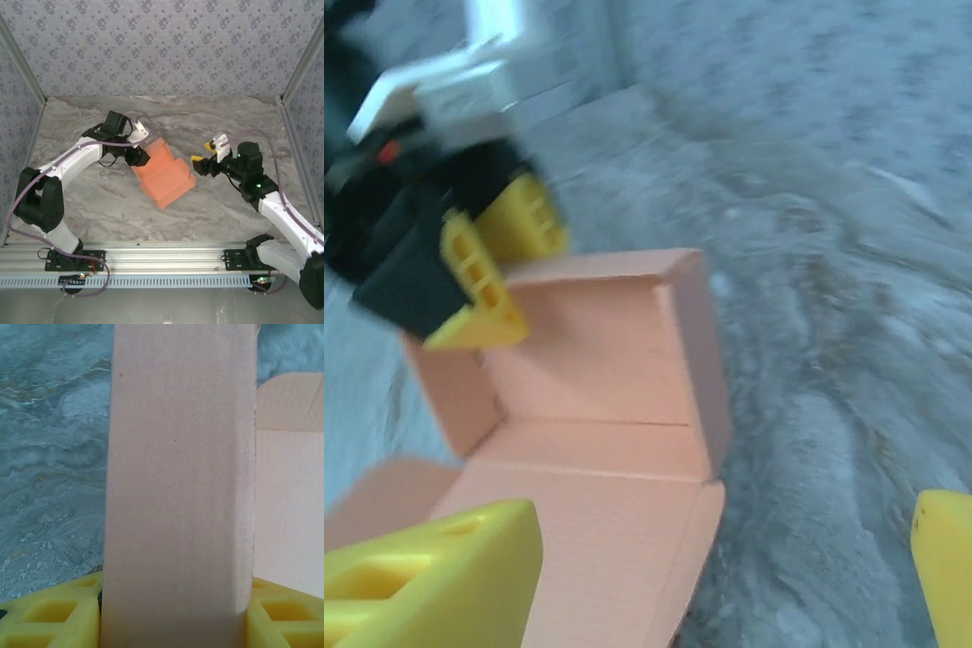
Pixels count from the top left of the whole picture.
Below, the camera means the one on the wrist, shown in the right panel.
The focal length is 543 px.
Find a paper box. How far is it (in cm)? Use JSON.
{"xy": [601, 357], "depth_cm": 28.0}
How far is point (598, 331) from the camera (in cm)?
27.1
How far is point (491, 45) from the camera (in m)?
0.185
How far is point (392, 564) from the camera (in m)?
0.071
